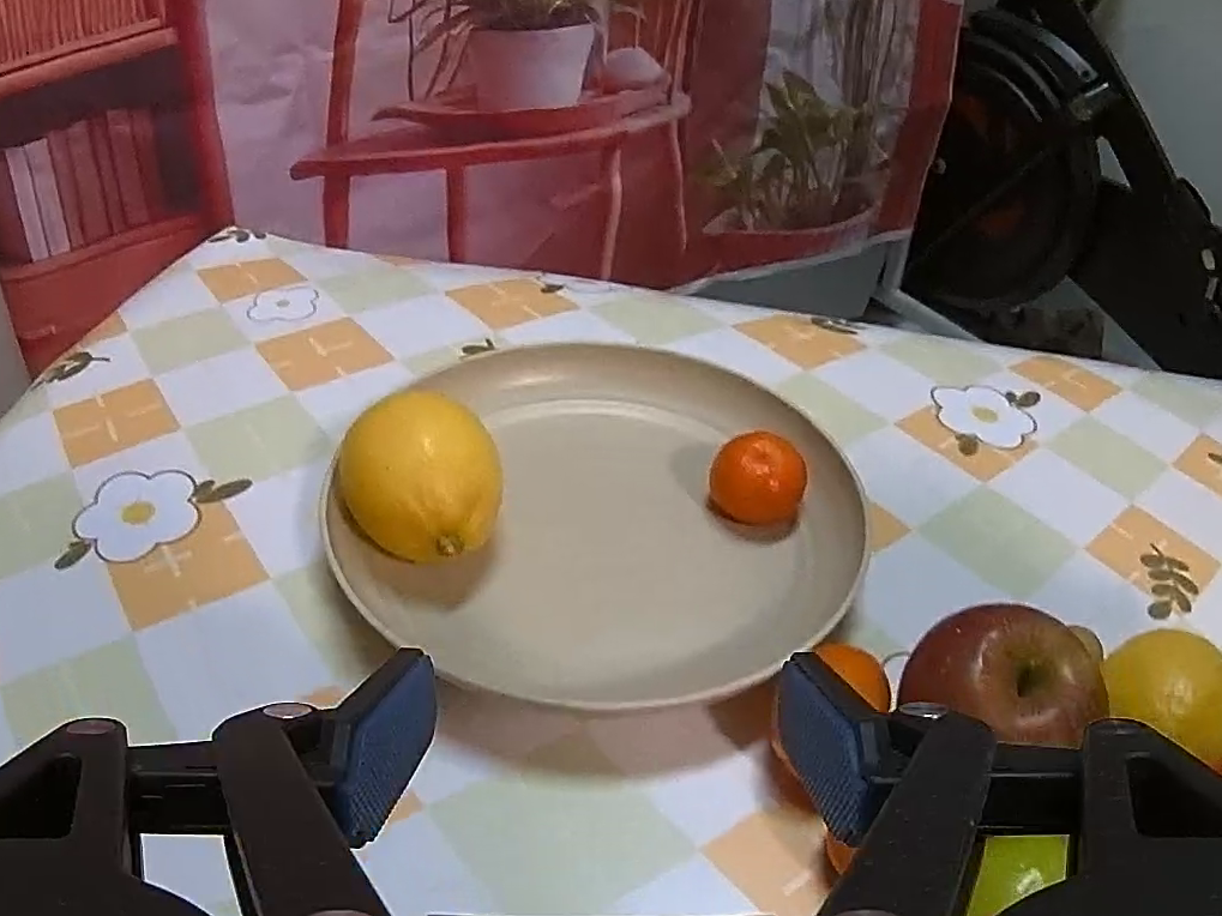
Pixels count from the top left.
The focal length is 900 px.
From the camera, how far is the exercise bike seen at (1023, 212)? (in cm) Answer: Roughly 127.2 centimeters
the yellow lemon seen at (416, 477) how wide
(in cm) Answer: Roughly 5.6 centimeters
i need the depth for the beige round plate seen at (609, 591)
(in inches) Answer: Roughly 12.4 inches
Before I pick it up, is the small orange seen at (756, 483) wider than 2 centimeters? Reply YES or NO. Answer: YES
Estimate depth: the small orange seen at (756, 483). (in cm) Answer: Roughly 33.3 centimeters
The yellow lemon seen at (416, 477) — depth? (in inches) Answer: Roughly 11.4 inches
